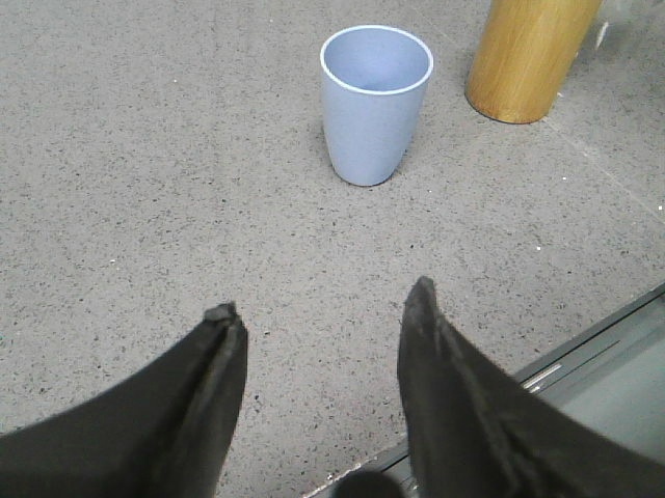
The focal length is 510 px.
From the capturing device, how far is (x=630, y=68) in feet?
1.75

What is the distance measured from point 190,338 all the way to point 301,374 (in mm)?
237

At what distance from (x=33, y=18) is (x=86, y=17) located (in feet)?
0.18

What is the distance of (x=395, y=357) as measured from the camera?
0.33 meters

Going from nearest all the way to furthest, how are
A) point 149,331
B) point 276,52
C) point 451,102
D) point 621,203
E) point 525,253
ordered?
point 149,331 → point 525,253 → point 621,203 → point 451,102 → point 276,52

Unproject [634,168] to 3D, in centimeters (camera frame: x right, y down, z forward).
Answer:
(26.0, -5.0, 44.4)

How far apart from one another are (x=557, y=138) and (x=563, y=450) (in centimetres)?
44.6

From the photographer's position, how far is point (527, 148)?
0.45 metres

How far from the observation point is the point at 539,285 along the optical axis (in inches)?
14.50

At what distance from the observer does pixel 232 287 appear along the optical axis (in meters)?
0.36

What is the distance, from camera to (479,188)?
0.42m

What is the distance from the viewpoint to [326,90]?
0.35 metres

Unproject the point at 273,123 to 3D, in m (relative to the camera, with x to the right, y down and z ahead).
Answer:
(-0.054, -0.093, 0.463)

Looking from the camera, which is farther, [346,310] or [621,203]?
[621,203]

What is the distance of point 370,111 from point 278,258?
0.12m

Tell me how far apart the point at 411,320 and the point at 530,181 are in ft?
1.15

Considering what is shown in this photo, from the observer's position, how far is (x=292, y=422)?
305 mm

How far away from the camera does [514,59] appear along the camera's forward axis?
0.43 meters

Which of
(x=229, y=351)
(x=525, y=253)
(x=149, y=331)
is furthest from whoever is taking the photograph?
(x=525, y=253)

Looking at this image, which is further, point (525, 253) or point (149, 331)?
point (525, 253)

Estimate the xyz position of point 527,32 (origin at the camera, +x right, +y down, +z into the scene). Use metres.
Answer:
(0.154, -0.153, 0.407)

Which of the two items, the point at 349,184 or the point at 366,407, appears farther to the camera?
the point at 349,184

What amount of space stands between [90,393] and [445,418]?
28.3 centimetres
